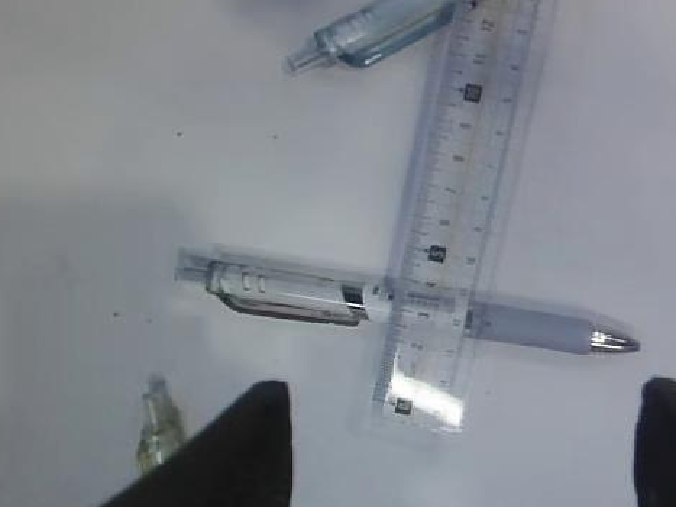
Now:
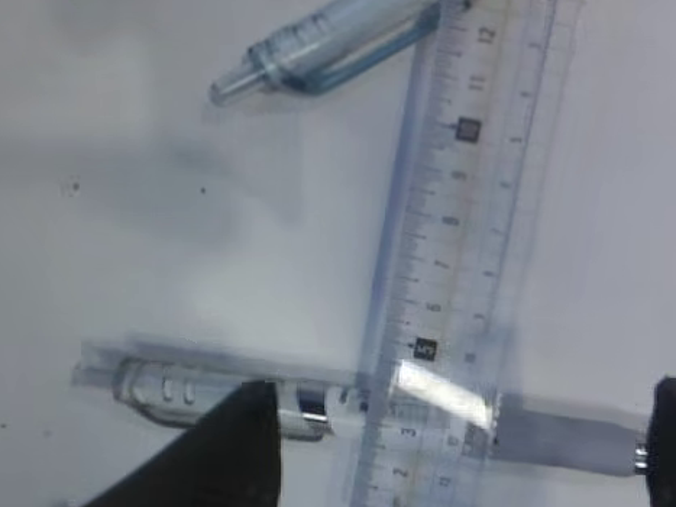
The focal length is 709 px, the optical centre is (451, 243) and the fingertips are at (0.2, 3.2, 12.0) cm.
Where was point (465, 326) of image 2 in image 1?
[467, 237]
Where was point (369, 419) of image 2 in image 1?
[395, 306]
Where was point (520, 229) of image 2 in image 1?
[509, 165]
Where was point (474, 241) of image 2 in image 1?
[474, 174]
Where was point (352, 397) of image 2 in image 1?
[382, 290]
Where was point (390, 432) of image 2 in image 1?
[410, 316]
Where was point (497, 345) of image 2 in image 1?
[491, 251]
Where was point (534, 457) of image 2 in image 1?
[518, 338]
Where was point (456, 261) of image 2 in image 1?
[461, 188]
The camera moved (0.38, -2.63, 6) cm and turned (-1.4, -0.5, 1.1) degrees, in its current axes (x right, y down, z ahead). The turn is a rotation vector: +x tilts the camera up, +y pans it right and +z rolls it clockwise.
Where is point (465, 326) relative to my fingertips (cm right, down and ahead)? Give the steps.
Same point in image 1: (467, 237)
Lens distortion: small
Corrected for the turn = (467, 237) rotated by (1.4, 0.5, -1.1) degrees = (473, 219)
Shift in y = 219 − 326 = -107 px
Pixels from centre = 219 − 243 = -24 px
Depth = (focal length × move down − pixels from centre × move ahead) / shift = (709 × (-2.63) − (-24) × 6) / (-107) = (-1864.67 − (-144)) / (-107) = -1720.67 / (-107) = 16.1 cm
Right of the camera = (x − centre x) × depth / focal length = (465 − 451) × 16.1 / 709 = 0.3 cm
Down from the camera = (y − centre y) × depth / focal length = (326 − 243) × 16.1 / 709 = 1.9 cm
Offset = (right, down, depth) − fingertips = (0.3, 1.9, 16.1) − (0.2, 3.2, 12.0) = (0.1, -1.3, 4.1) cm
Would the fingertips close on that exact spot? no
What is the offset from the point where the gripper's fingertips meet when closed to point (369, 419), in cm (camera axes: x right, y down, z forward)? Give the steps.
Same point in image 1: (395, 306)
Lens distortion: small
Corrected for the turn = (395, 306) rotated by (1.4, 0.5, -1.1) degrees = (402, 290)
Shift in y = 290 − 419 = -129 px
Pixels from centre = 290 − 243 = 47 px
Depth = (focal length × move down − pixels from centre × move ahead) / shift = (709 × (-2.63) − 47 × 6) / (-129) = (-1864.67 − 282) / (-129) = -2146.67 / (-129) = 16.6 cm
Right of the camera = (x − centre x) × depth / focal length = (369 − 451) × 16.6 / 709 = -1.9 cm
Down from the camera = (y − centre y) × depth / focal length = (419 − 243) × 16.6 / 709 = 4.1 cm
Offset = (right, down, depth) − fingertips = (-1.9, 4.1, 16.6) − (0.2, 3.2, 12.0) = (-2.1, 0.9, 4.6) cm
Would the fingertips close on that exact spot? no
